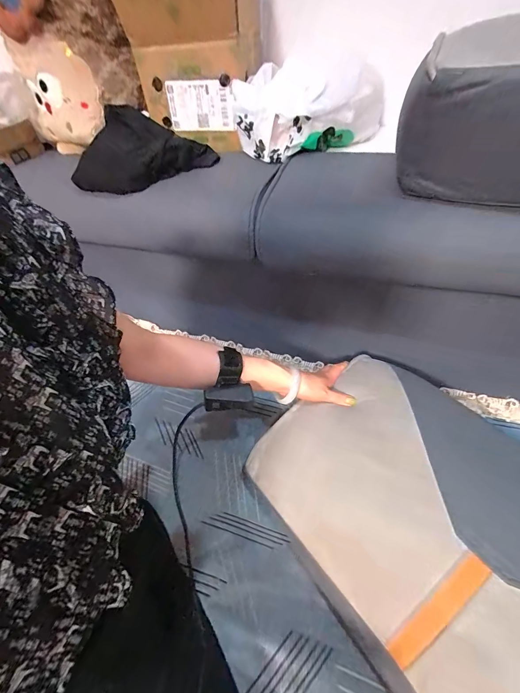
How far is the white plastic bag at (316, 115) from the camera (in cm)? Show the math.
Edge pixels: (234, 122), (384, 87)
True size: about 28.3 cm
Apparent size = sqrt((384 - 234)^2 + (122 - 87)^2) = 154 px
Focal length: about 310 px
Depth = focal length * true size / apparent size = 310 * 28.3 / 154 = 57.0 cm
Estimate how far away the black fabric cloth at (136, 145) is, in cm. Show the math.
Edge pixels: (79, 159), (219, 159)
True size: about 25.3 cm
Apparent size = 219 - 79 = 140 px
Depth = focal length * true size / apparent size = 310 * 25.3 / 140 = 56.0 cm
